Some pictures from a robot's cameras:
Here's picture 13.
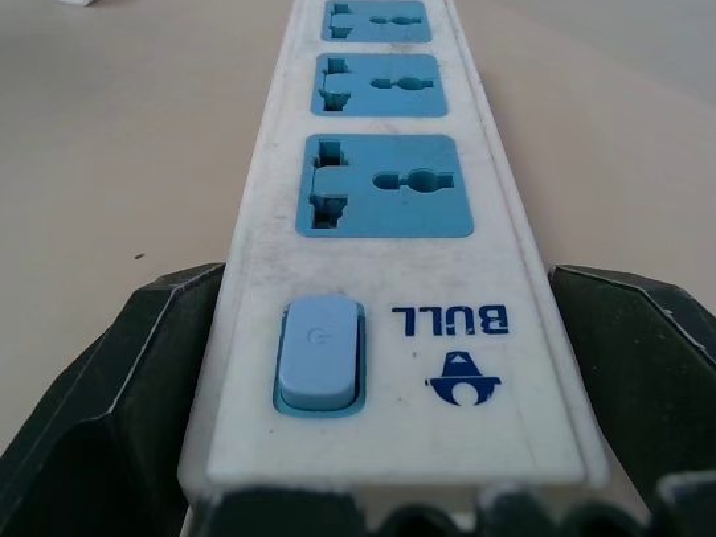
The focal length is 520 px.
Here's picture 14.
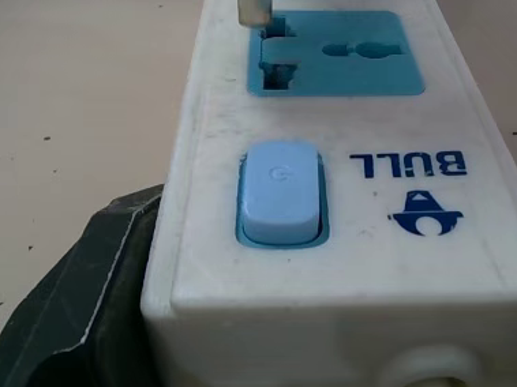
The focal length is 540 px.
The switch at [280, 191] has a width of 1.0 centimetres.
